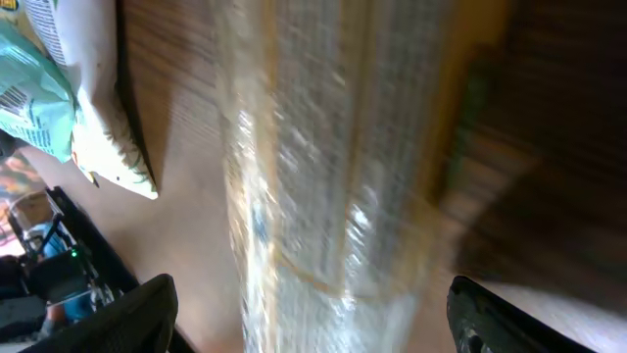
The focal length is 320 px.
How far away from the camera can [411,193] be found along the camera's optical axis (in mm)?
100

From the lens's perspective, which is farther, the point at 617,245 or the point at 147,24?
the point at 147,24

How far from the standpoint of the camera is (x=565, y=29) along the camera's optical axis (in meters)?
0.067

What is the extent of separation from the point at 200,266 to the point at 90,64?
0.160 m

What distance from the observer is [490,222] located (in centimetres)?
9.1

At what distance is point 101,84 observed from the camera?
0.200 m

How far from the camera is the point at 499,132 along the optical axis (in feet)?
0.270

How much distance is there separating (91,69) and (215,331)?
0.230 m

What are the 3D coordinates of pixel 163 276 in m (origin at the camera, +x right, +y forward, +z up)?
(-0.042, 0.090, -0.029)

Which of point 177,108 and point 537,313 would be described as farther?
point 177,108

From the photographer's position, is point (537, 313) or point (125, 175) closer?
point (537, 313)

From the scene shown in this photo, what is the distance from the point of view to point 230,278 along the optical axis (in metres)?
0.224

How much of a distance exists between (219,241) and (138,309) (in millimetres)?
142

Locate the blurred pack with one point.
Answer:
(323, 176)

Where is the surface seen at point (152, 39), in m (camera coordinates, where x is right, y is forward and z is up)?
(-0.094, 0.188, 0.081)

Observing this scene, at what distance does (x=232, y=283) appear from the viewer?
224 millimetres

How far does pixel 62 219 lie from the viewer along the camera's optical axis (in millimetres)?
525

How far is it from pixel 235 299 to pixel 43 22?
0.206 meters
